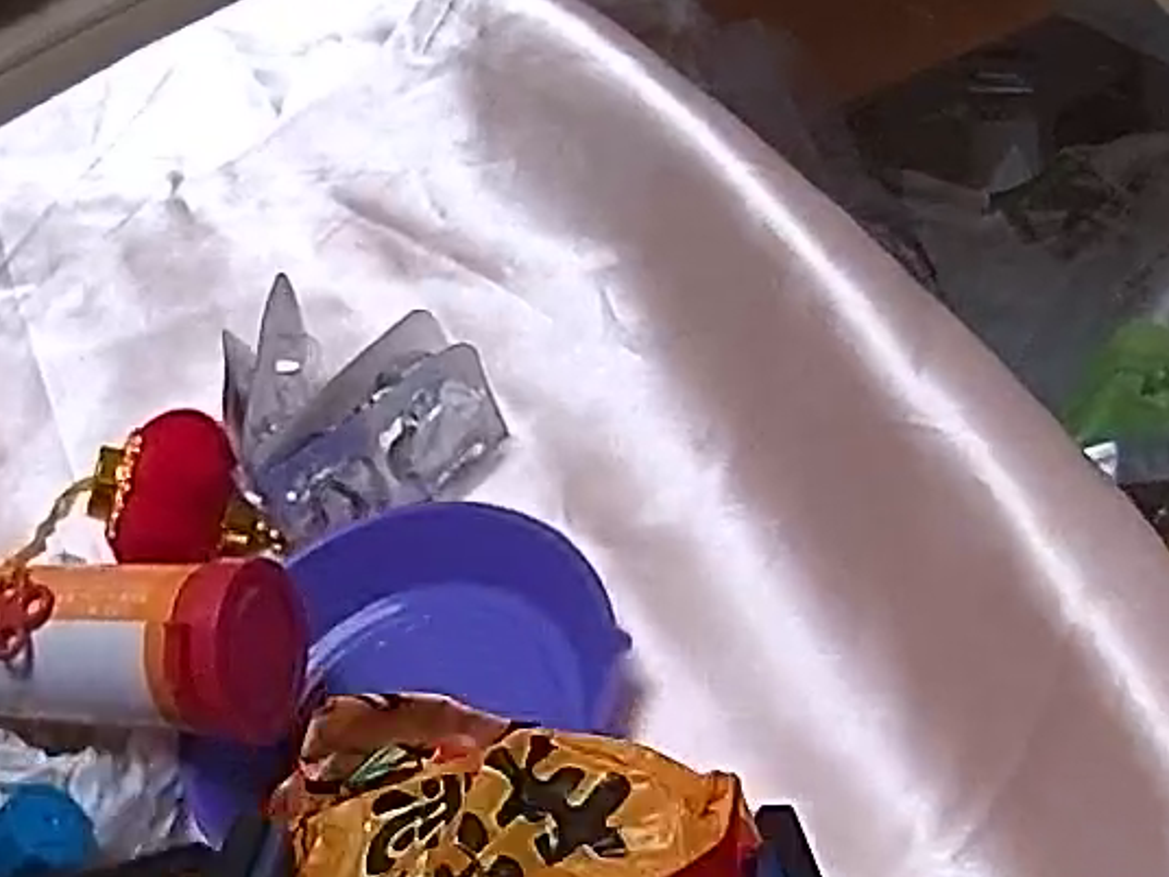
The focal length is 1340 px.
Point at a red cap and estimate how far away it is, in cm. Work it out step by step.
Location: (240, 618)
Opposite edges: (232, 737), (239, 559)
Apparent size = sqrt((239 - 232)^2 + (737 - 559)^2) = 178 px
Real size ≈ 2.9 cm
Depth = focal length * real size / apparent size = 1340 * 2.9 / 178 = 21.8 cm
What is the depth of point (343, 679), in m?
0.24
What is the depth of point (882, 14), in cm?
34.6
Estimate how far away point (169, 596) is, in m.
0.21
